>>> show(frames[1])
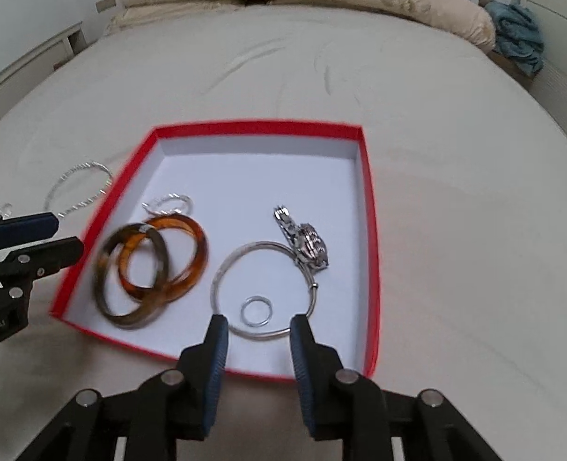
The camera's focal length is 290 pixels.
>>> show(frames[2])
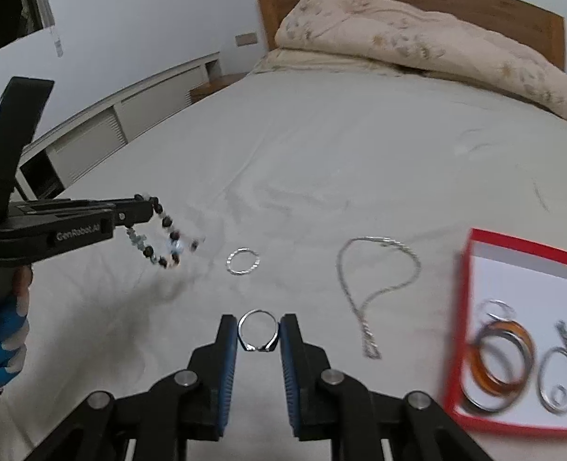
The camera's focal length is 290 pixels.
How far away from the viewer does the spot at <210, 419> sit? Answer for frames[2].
Around 6.3 centimetres

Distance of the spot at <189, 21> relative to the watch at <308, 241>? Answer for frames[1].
Around 108.4 centimetres

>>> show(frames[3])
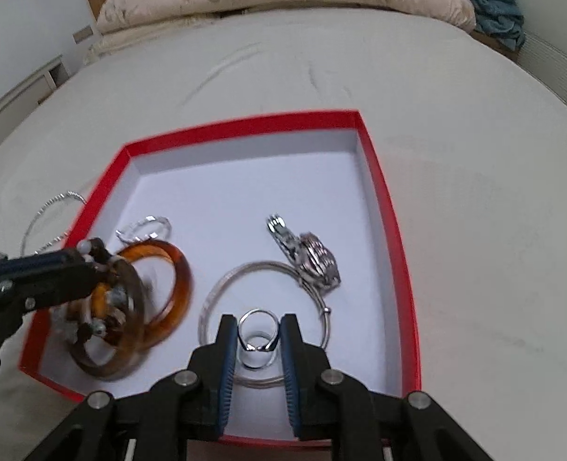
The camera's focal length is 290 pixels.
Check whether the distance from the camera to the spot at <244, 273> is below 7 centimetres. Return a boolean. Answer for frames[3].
False

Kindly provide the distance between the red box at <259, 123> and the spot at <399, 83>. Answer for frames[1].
Around 29.2 centimetres

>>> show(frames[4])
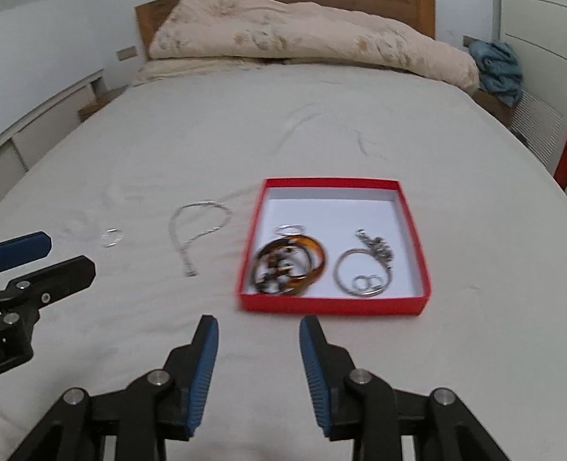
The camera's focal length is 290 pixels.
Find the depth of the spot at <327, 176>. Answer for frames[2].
Around 45.2 centimetres

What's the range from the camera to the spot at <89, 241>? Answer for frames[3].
Around 13.1 centimetres

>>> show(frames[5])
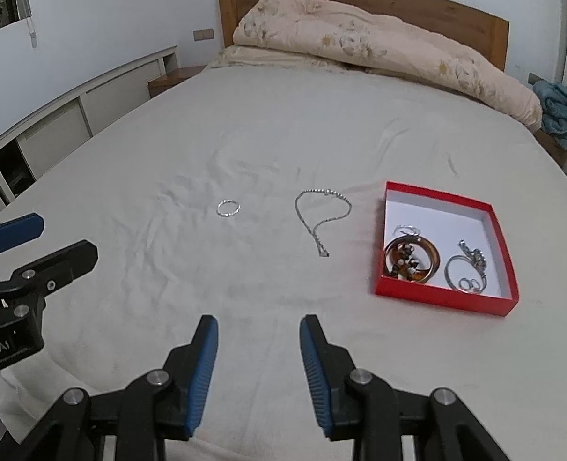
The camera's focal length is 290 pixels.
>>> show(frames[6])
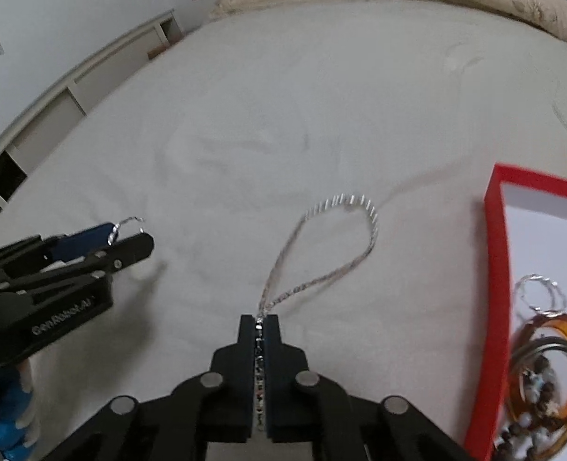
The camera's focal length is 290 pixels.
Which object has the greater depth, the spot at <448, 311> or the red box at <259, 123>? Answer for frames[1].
The red box at <259, 123>

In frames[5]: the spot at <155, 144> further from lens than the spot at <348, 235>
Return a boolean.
True

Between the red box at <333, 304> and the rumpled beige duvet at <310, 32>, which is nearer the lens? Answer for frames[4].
The red box

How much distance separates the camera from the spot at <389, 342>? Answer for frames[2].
Around 23.0 centimetres

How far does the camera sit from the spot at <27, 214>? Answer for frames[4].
Around 50.8 centimetres

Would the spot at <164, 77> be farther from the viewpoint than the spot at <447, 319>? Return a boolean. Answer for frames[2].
True

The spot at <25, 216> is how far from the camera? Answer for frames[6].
Around 39.5 centimetres

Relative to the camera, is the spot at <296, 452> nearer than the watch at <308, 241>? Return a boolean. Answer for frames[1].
True

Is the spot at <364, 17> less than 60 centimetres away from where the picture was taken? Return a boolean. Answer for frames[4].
False

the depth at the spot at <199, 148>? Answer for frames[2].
Around 63.9 centimetres

